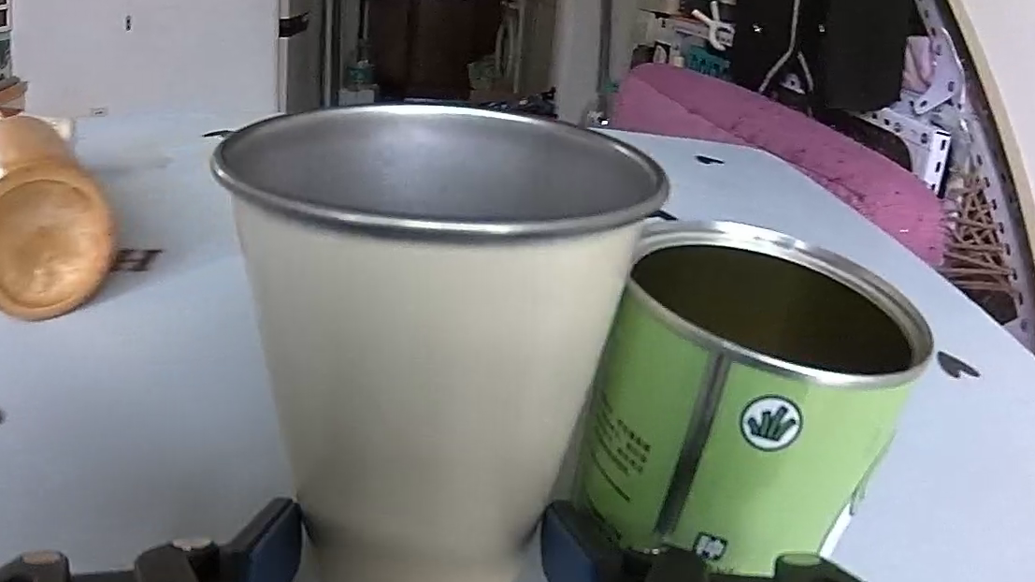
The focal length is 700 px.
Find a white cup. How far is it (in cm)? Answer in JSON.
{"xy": [439, 263], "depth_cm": 8.7}
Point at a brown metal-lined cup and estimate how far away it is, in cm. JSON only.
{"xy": [35, 216], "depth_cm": 24.7}
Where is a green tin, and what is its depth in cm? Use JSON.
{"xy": [797, 406], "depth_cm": 10.0}
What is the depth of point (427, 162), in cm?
13.5
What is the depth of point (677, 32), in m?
1.31
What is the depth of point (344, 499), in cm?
11.8
